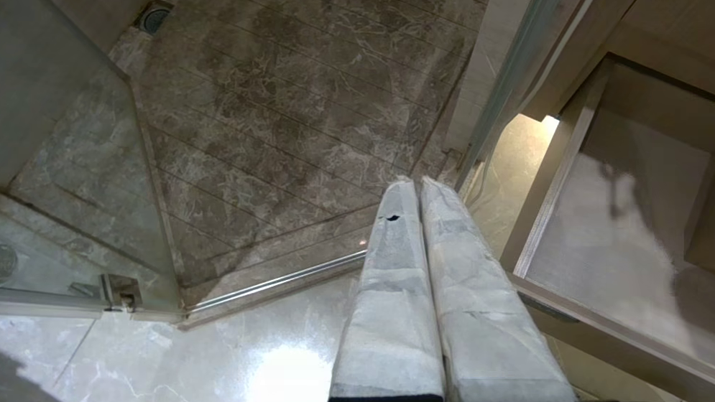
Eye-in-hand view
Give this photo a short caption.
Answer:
Gripper over a shower entrance
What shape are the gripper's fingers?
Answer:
They are long and taper toward the tips.
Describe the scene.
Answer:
A gripper with two pale, wrapped fingers points down toward a bathroom-like floor. Ahead is a brown marbled shower floor with a drain in the far corner and glass panels around it. An open, empty-looking drawer is on the right, and lighter shiny tiles are in the foreground.
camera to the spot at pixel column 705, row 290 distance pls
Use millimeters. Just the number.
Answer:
675
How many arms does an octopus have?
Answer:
Eight arms
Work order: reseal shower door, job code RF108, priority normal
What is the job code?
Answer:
RF108
